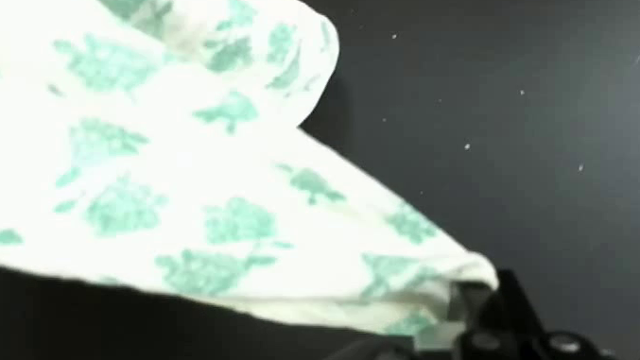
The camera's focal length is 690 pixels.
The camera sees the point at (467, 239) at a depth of 28 cm.
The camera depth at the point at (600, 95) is 28 cm.
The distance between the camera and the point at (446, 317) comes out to 16 cm.
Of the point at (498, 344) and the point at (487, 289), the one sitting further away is the point at (487, 289).
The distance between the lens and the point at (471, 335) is 13 cm.
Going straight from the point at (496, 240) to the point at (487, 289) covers 13 cm.
